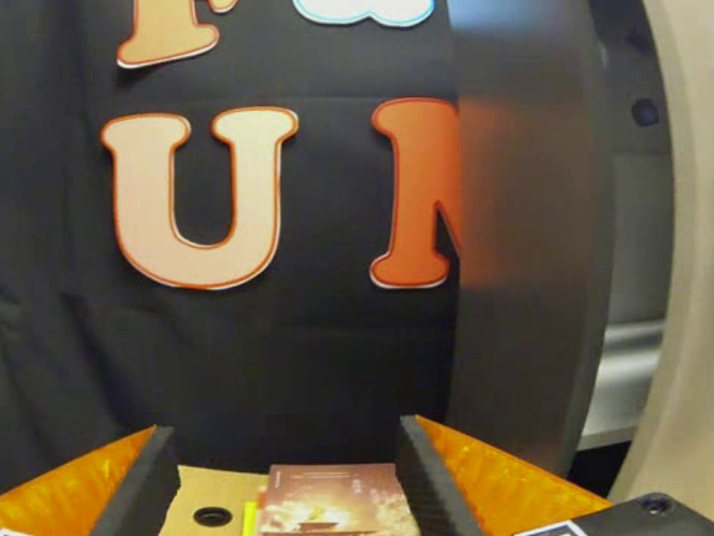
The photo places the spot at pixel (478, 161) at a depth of 49.3 centimeters.
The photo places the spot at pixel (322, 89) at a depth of 65.8 centimeters.
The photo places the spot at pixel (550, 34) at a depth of 26.4 centimeters.
